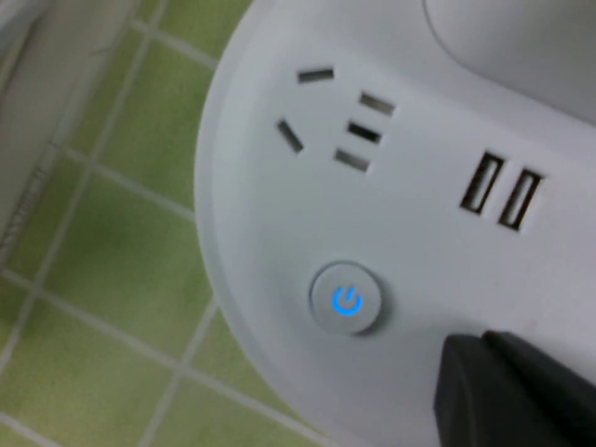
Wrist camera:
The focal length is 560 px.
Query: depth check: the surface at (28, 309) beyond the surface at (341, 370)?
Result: Yes.
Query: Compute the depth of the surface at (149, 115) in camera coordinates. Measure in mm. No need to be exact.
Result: I'd say 150 mm.
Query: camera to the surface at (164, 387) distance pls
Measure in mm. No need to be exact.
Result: 157 mm from the camera.
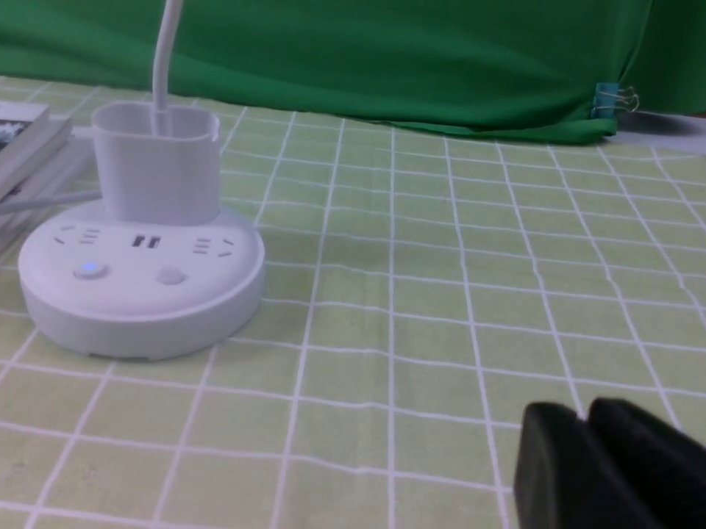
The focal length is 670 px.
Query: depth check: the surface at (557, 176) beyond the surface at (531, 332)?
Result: Yes.
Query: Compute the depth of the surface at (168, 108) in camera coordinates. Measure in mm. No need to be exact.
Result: I'd say 361 mm.
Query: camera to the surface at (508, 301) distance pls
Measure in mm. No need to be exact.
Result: 415 mm from the camera.
